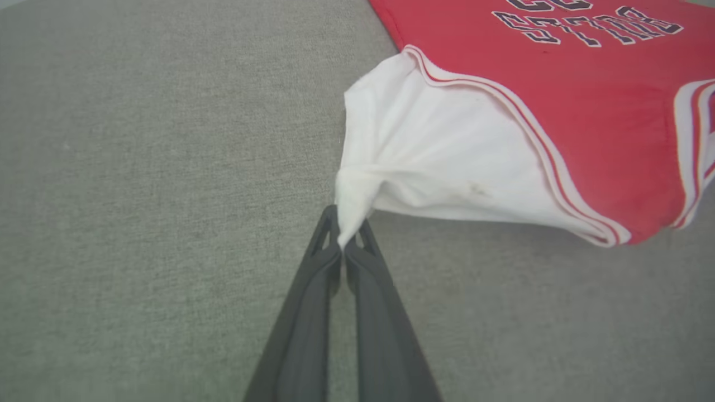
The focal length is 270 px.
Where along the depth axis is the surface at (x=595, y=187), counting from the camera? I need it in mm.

145mm

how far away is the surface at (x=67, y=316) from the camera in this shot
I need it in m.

0.118m

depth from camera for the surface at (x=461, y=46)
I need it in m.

0.205m

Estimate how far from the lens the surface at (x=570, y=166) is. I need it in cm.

14.9cm

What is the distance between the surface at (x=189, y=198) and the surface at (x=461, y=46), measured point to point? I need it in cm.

21.3cm

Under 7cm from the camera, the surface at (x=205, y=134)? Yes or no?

no

